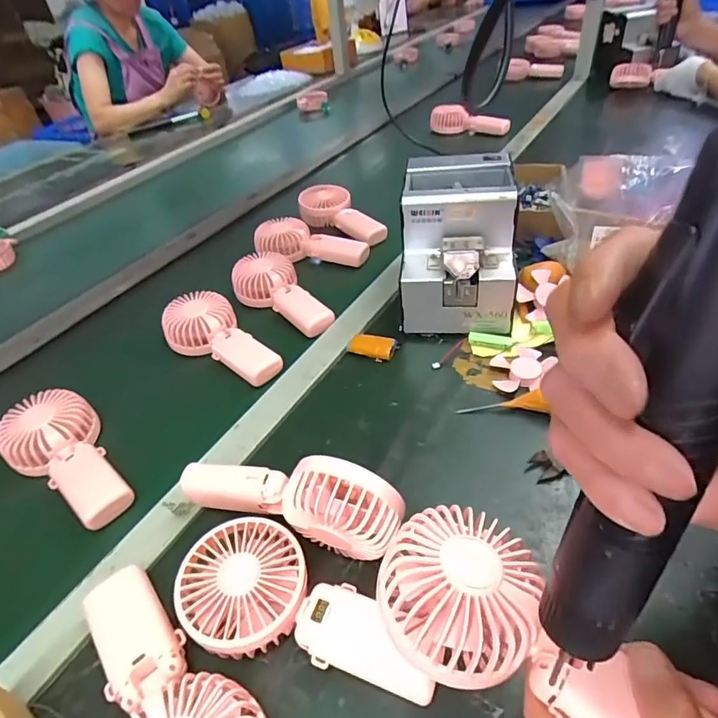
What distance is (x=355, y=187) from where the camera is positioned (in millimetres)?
1198

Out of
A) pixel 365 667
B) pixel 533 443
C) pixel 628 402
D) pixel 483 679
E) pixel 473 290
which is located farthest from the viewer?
pixel 473 290

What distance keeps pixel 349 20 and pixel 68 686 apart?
2.06 m

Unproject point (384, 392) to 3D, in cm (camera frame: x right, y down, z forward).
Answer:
(2.7, 3.6, 52.0)

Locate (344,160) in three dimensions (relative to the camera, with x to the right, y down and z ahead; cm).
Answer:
(-3.3, -46.4, 114.1)

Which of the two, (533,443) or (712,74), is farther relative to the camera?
(712,74)

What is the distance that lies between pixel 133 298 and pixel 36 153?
2.16 meters

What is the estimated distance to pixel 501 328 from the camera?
55.3 centimetres

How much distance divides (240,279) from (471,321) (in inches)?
12.43

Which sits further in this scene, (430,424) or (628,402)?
(430,424)

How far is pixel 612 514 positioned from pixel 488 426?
0.31 meters

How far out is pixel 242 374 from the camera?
21.88 inches

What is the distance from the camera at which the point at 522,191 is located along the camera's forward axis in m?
0.76

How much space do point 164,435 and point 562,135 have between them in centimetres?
90.3

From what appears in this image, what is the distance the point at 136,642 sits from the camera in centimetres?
32.3

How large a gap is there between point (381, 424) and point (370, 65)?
5.183 ft

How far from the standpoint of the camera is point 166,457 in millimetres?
544

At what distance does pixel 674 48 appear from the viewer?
3.494 ft

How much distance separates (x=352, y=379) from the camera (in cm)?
53.9

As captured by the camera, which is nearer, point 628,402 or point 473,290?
point 628,402

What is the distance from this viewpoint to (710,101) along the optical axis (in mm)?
1005

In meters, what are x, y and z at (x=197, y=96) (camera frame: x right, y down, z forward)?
(-0.472, -0.770, 1.429)

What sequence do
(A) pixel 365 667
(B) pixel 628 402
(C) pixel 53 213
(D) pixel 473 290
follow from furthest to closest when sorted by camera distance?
(C) pixel 53 213 → (D) pixel 473 290 → (A) pixel 365 667 → (B) pixel 628 402
